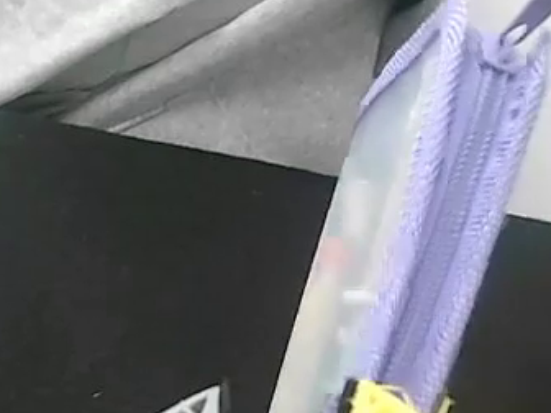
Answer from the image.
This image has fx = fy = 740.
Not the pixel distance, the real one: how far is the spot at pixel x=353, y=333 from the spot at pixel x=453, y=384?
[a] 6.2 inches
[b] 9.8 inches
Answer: [b]
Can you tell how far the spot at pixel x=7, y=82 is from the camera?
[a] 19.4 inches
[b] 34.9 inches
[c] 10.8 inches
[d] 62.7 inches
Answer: [a]
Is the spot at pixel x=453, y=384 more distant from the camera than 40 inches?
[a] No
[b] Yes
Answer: [a]
